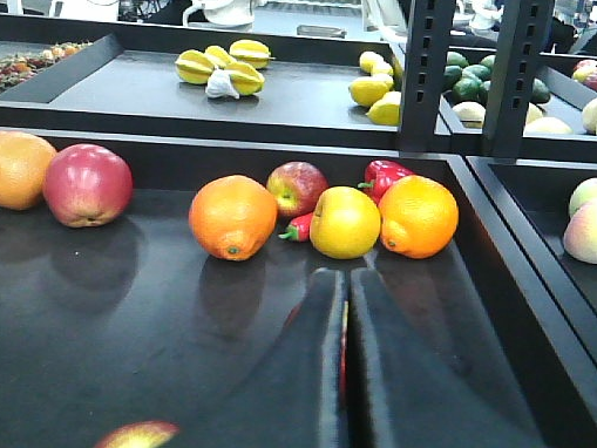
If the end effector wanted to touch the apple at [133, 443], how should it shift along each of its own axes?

11.8 centimeters to the left, 19.0 centimeters down and 14.9 centimeters forward.

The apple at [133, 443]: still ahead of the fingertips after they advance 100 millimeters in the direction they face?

Yes

